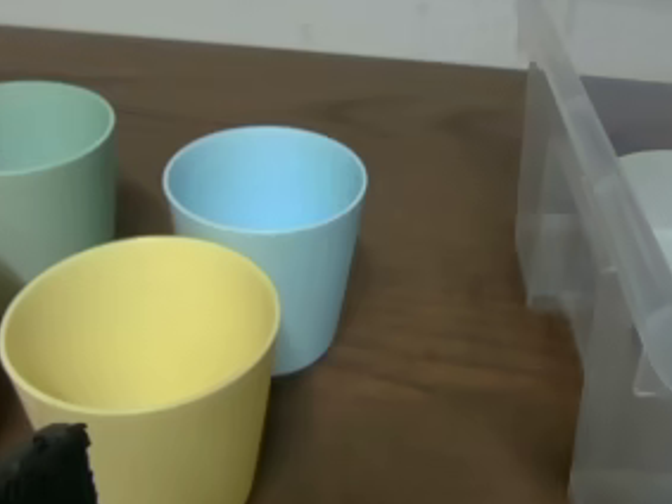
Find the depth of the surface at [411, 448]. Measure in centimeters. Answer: I'd estimate 30.9 centimeters.
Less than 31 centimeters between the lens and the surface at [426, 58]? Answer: no
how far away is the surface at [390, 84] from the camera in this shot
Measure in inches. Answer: Around 22.5 inches.
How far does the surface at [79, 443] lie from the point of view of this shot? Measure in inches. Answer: The depth is 4.0 inches.
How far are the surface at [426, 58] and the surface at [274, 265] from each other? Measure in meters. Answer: I'd say 0.363 meters.
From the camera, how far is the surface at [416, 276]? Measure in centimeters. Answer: Looks like 39.2 centimeters.
